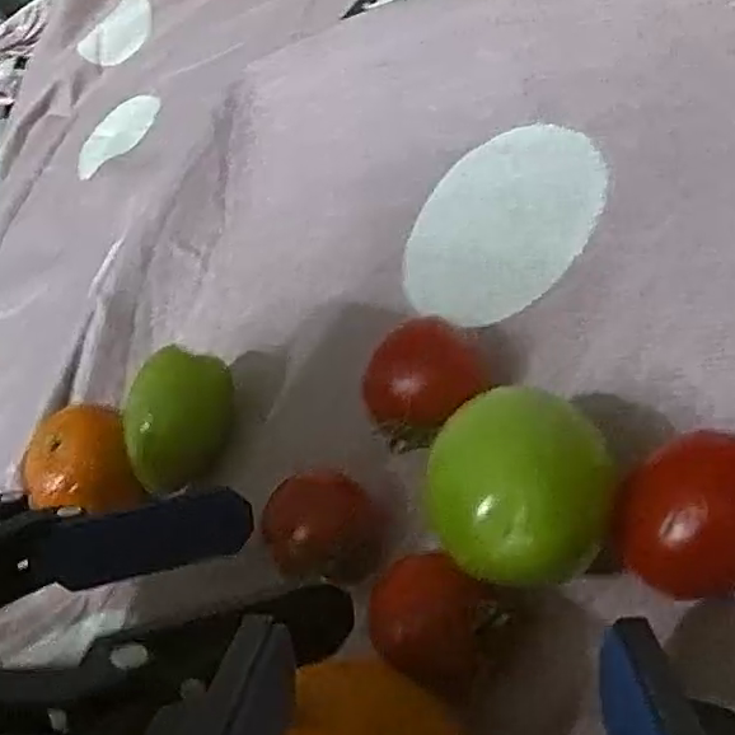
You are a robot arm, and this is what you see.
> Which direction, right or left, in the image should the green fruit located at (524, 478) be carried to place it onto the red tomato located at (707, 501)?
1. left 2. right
2
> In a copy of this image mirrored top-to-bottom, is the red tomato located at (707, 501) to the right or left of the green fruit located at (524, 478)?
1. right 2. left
1
